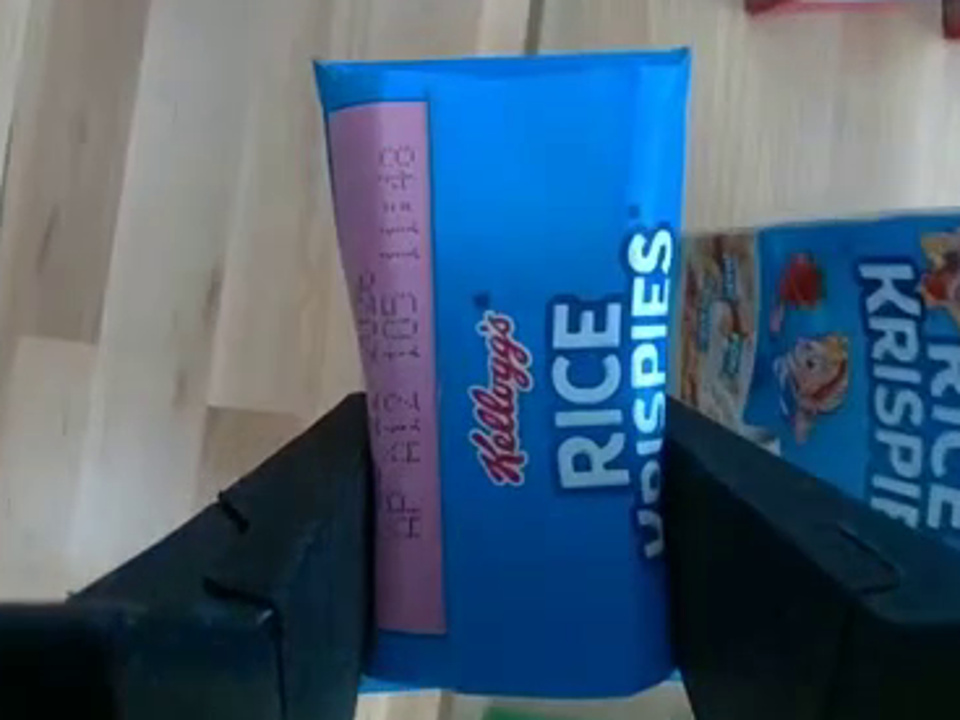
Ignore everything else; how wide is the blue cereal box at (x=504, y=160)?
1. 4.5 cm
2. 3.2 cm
2.
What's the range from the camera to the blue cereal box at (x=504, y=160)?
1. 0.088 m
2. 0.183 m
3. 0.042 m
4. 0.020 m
1.
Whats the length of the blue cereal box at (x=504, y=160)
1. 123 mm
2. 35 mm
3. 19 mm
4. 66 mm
4.
